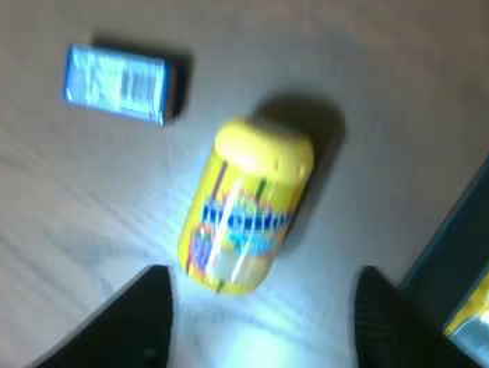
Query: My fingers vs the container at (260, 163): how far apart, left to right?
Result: Right by 0.1 centimetres.
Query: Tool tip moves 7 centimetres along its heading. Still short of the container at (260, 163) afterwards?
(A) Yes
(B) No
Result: (A)
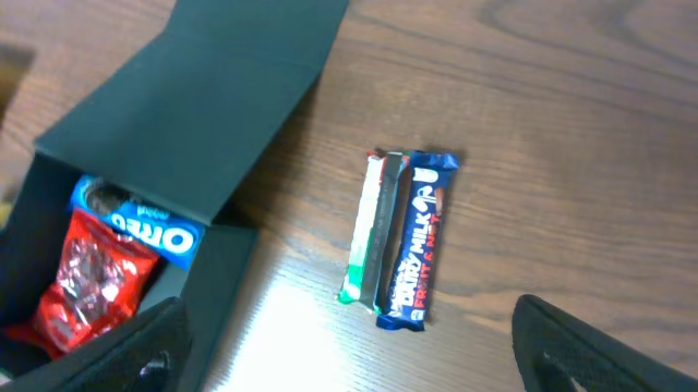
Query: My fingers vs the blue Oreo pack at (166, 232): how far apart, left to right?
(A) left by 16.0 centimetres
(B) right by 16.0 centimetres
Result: (A)
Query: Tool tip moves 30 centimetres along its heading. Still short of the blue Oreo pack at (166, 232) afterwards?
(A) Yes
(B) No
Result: (B)
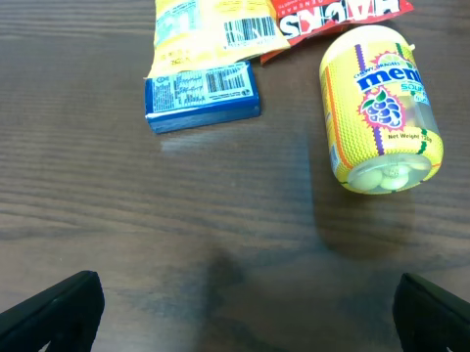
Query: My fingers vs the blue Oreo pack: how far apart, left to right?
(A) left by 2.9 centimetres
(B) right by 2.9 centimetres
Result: (A)
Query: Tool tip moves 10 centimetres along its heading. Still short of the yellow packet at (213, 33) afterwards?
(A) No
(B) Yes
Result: (B)
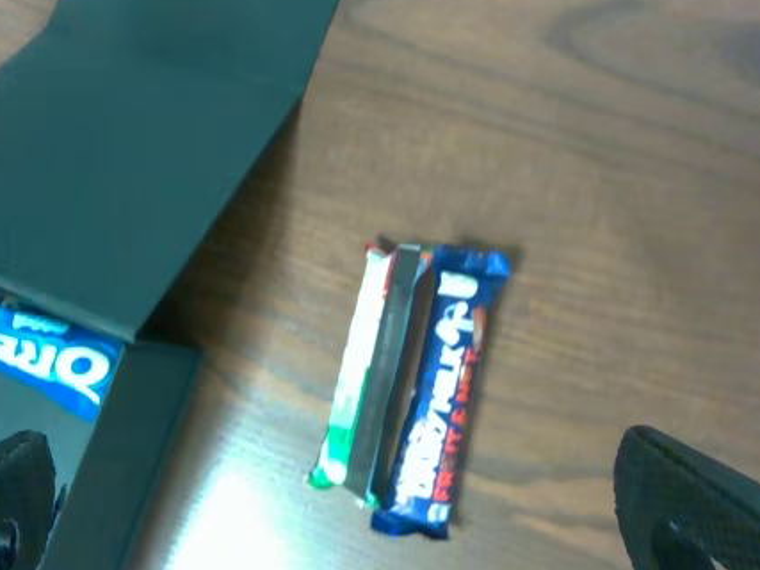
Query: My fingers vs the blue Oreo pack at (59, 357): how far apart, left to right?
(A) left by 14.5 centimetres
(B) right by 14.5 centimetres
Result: (A)
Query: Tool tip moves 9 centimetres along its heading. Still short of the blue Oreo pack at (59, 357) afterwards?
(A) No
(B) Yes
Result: (B)
